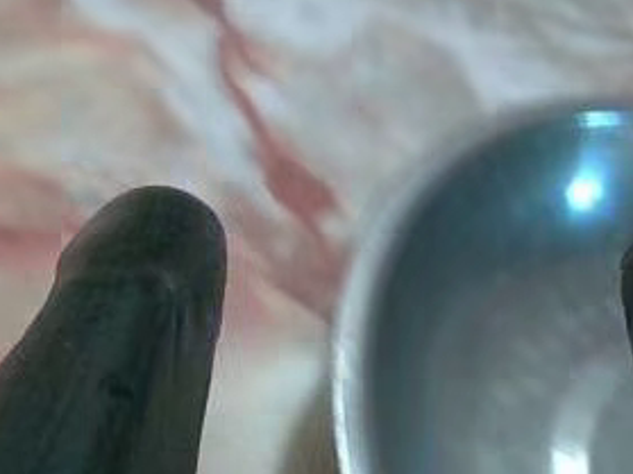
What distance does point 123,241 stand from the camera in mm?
89

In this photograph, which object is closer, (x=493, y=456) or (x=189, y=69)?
(x=493, y=456)

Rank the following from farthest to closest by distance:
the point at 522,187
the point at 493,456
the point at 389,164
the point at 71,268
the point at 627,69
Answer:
the point at 627,69, the point at 389,164, the point at 522,187, the point at 493,456, the point at 71,268

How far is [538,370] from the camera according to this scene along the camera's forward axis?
0.19 meters

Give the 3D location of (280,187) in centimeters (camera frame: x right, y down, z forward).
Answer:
(-0.8, -1.2, 21.6)

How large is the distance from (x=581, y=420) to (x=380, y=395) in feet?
0.19

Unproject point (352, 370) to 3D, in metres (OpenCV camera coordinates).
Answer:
(0.006, 0.020, 0.142)

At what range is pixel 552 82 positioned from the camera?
0.920 ft

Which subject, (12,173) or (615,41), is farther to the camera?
(615,41)

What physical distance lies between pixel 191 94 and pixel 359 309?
10.4cm

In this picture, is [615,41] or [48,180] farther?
[615,41]

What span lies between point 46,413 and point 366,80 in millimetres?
202

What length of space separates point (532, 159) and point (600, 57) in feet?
0.38

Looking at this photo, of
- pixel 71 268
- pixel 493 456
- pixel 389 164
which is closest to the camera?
pixel 71 268

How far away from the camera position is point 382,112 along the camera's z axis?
0.812 ft

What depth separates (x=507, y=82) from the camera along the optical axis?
274 millimetres

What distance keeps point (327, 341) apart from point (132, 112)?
0.08 metres

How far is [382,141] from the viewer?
238mm

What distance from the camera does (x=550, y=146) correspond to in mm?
204

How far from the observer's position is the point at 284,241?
0.667ft

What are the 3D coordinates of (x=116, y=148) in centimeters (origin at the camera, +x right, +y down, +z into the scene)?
(-4.6, -2.0, 21.4)

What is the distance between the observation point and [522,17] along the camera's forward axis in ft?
1.01
